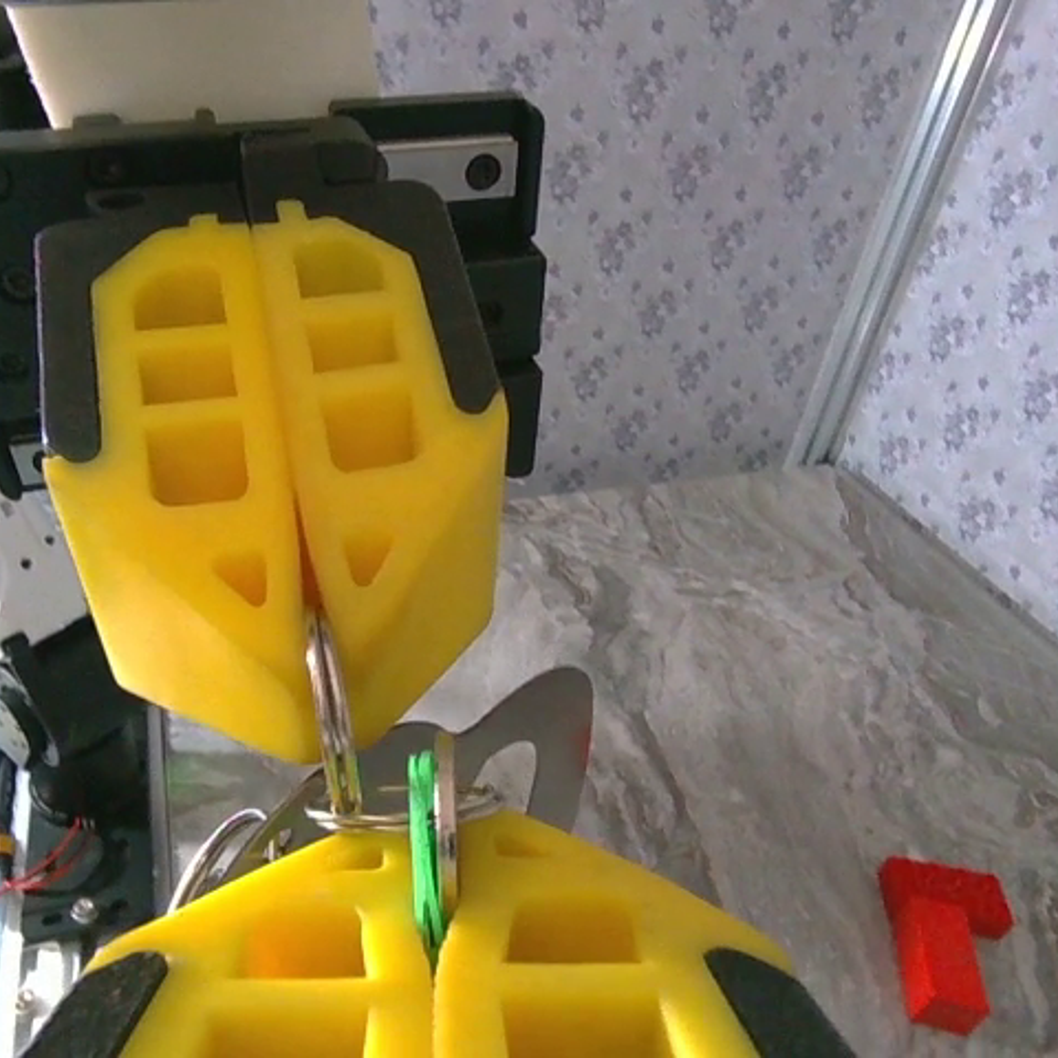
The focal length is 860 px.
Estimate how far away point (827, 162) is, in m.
0.78
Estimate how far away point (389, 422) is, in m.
0.10
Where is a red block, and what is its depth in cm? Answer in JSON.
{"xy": [942, 981], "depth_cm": 45.1}
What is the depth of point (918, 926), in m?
0.47
